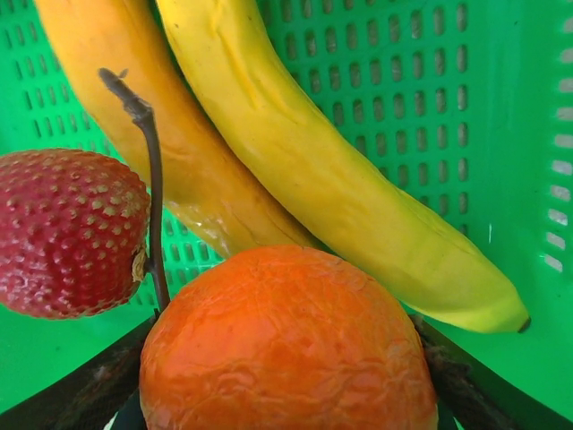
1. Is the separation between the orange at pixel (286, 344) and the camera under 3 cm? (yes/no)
No.
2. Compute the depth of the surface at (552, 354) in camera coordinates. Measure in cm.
10.6
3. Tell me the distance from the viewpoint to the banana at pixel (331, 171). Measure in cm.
9.3
